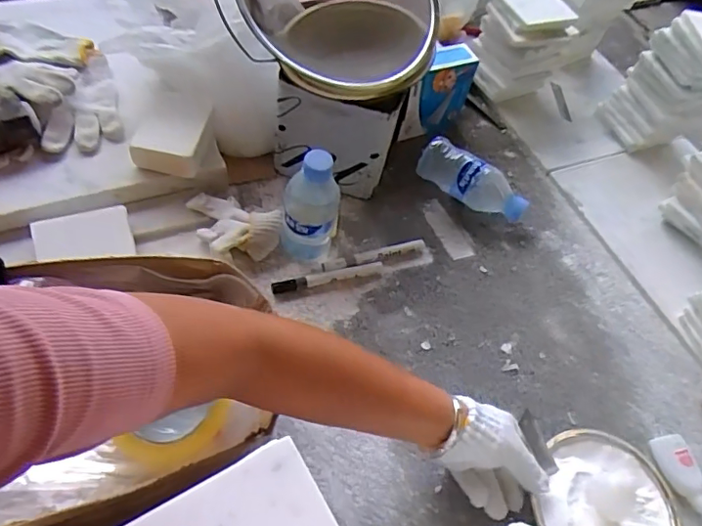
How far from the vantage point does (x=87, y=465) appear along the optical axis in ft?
1.615

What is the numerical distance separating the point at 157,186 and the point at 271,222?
0.483 ft

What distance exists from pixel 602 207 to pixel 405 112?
329 mm

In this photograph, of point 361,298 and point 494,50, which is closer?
point 361,298

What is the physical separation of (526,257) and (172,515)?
0.624 meters

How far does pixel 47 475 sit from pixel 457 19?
2.830ft

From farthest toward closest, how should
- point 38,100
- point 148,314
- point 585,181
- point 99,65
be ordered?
point 585,181
point 99,65
point 38,100
point 148,314

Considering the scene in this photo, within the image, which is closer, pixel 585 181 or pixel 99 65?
pixel 99 65

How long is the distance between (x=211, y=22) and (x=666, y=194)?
0.718 meters

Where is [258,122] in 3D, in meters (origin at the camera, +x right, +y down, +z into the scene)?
(-0.121, -0.183, 0.720)

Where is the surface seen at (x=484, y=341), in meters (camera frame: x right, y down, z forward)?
(0.166, 0.098, 0.685)

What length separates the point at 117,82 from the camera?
0.760 meters

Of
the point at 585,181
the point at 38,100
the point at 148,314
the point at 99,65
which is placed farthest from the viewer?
the point at 585,181

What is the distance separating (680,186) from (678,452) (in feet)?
1.334

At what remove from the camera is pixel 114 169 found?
66.7 centimetres

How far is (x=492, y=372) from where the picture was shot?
665 mm

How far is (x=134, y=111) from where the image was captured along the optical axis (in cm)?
78.1

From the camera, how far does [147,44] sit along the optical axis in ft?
2.157

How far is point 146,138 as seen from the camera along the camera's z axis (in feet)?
2.648

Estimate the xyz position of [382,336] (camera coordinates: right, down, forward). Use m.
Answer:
(0.039, 0.090, 0.670)

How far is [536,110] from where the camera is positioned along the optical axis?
952 mm

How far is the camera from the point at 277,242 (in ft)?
2.239

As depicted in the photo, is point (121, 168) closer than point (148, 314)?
No
